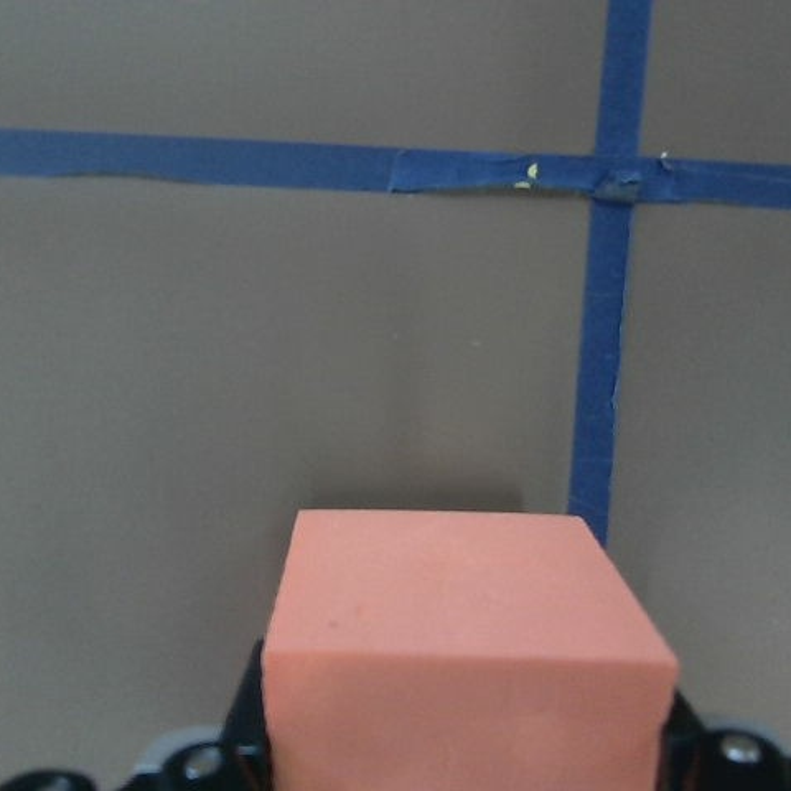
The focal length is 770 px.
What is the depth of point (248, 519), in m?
0.175
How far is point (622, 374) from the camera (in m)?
0.176
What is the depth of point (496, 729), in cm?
12.1
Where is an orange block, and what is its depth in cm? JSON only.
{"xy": [452, 651], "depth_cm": 11.9}
